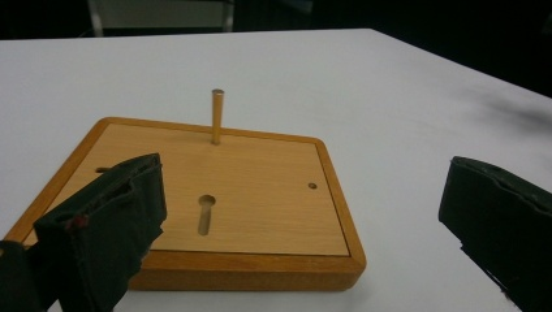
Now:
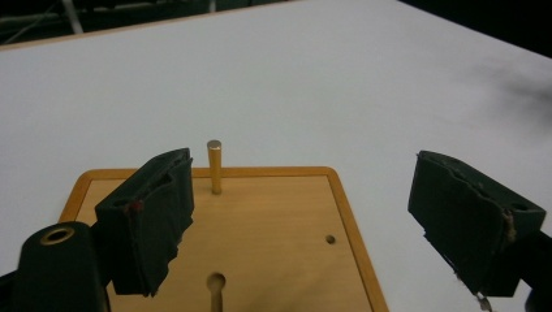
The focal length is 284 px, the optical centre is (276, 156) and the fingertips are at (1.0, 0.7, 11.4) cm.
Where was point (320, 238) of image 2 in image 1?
[304, 184]
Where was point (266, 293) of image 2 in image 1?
[250, 214]
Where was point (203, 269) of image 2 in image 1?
[197, 191]
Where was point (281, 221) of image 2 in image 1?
[270, 168]
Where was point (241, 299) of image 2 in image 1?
[227, 215]
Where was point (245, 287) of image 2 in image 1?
[232, 208]
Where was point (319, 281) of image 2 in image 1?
[299, 212]
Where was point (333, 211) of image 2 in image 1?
[318, 167]
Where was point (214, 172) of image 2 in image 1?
[214, 129]
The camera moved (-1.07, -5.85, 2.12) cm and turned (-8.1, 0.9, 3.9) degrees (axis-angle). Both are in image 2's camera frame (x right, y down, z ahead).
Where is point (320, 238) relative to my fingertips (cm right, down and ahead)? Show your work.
Same point in image 1: (304, 184)
Lens distortion: small
Corrected for the turn = (304, 184) rotated by (8.1, -0.9, -3.9) degrees = (300, 142)
Parallax in y = 142 − 238 = -96 px
Pixels from centre = 142 − 156 = -14 px
Depth = (focal length × move down − pixels from centre × move ahead) ÷ parallax = (284 × (-5.85) − (-14) × 2.12) ÷ (-96) = (-1661.4 − (-29.68)) ÷ (-96) = -1631.72 ÷ (-96) = 17.0 cm
Right of the camera = (x − centre x) × depth ÷ focal length = (320 − 276) × 17.0 ÷ 284 = 2.6 cm
Down from the camera = (y − centre y) × depth ÷ focal length = (238 − 156) × 17.0 ÷ 284 = 4.9 cm
Offset = (right, down, depth) − fingertips = (2.6, 4.9, 17.0) − (1.0, 0.7, 11.4) = (1.6, 4.2, 5.6) cm
Would the fingertips close on that exact spot? no
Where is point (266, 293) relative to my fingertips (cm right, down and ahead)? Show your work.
Same point in image 1: (250, 214)
Lens distortion: small
Corrected for the turn = (250, 214) rotated by (8.1, -0.9, -3.9) degrees = (249, 175)
Parallax in y = 175 − 293 = -118 px
Pixels from centre = 175 − 156 = 19 px
Depth = (focal length × move down − pixels from centre × move ahead) ÷ parallax = (284 × (-5.85) − 19 × 2.12) ÷ (-118) = (-1661.4 − 40.28) ÷ (-118) = -1701.68 ÷ (-118) = 14.4 cm
Right of the camera = (x − centre x) × depth ÷ focal length = (266 − 276) × 14.4 ÷ 284 = -0.5 cm
Down from the camera = (y − centre y) × depth ÷ focal length = (293 − 156) × 14.4 ÷ 284 = 6.9 cm
Offset = (right, down, depth) − fingertips = (-0.5, 6.9, 14.4) − (1.0, 0.7, 11.4) = (-1.5, 6.2, 3.0) cm
Would the fingertips close on that exact spot? no
